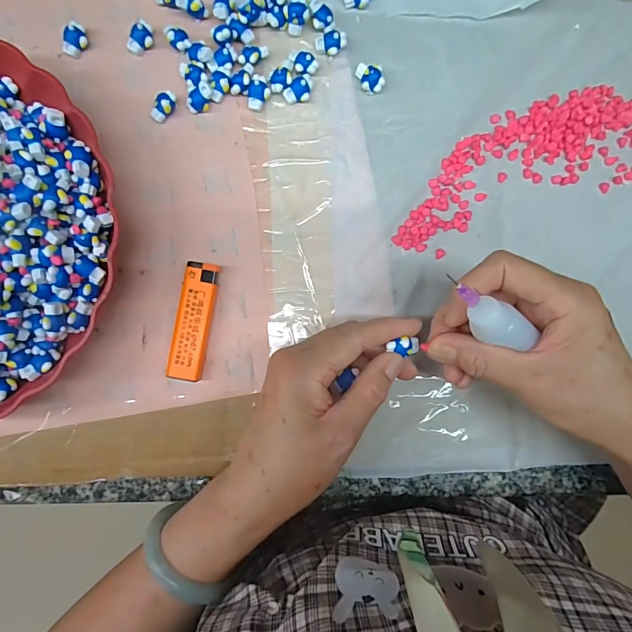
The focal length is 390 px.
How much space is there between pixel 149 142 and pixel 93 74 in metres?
0.064

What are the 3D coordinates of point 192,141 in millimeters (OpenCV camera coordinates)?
(-90, -127, 284)

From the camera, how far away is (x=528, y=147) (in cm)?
28.6

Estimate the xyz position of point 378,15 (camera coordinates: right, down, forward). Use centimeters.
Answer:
(4.6, -21.9, 28.6)

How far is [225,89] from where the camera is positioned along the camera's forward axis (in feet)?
0.901

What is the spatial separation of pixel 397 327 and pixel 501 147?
6.47 inches

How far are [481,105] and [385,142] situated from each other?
7.6cm

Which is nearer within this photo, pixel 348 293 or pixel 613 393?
pixel 613 393

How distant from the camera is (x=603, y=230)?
0.289 m

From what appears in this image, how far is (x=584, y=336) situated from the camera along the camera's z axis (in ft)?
0.631

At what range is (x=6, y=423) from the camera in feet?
0.898

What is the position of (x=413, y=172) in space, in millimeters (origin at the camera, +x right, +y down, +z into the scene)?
(70, -104, 283)

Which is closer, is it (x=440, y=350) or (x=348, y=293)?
(x=440, y=350)

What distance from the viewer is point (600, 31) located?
11.57 inches

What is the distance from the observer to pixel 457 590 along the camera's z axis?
20.1 cm

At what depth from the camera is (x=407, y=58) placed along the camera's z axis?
28.5cm

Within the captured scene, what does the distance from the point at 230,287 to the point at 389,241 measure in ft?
0.388

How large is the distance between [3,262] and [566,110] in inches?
15.36

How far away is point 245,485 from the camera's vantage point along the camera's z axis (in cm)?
21.2

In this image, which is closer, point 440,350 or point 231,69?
point 440,350

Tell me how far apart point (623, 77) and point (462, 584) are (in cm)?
36.5
